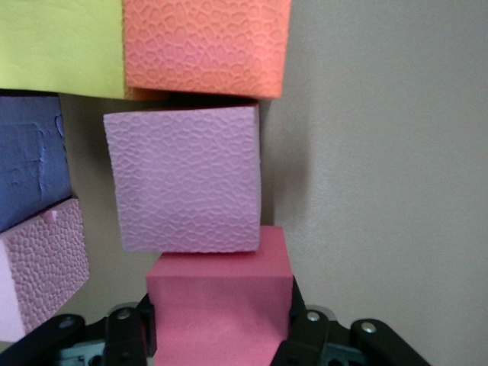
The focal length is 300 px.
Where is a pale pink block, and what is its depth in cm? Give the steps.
Position in the image: (183, 179)
Edge pixels: (180, 110), (187, 251)
Size in pixels = sqrt((187 - 180)^2 + (251 - 110)^2) = 141 px
Physical size: about 6.0 cm
Distance = focal length * physical size / size in pixels = 300 * 6.0 / 141 = 12.8 cm
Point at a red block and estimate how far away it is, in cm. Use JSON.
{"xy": [221, 301], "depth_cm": 12.2}
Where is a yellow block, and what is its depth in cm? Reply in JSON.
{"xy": [61, 46], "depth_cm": 11.1}
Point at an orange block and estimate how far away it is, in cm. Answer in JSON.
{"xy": [206, 46], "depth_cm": 10.6}
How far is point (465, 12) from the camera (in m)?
0.153
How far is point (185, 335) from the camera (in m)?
0.127
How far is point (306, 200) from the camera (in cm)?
18.5
